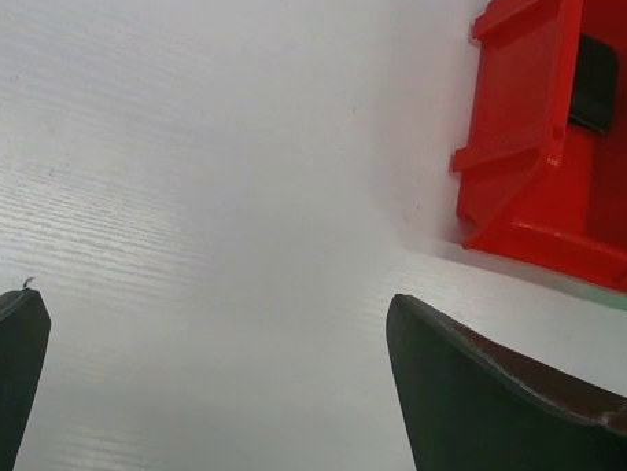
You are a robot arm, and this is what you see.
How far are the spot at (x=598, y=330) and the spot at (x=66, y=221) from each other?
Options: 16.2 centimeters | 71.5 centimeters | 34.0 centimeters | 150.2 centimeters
34.0 centimeters
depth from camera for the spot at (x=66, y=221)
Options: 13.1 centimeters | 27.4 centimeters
27.4 centimeters
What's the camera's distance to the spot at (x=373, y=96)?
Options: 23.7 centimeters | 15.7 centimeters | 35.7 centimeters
35.7 centimeters
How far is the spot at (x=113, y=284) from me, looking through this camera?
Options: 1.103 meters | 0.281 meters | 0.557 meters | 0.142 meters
0.281 meters
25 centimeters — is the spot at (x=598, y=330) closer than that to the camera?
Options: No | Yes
No
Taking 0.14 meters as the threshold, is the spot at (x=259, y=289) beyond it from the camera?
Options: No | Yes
Yes
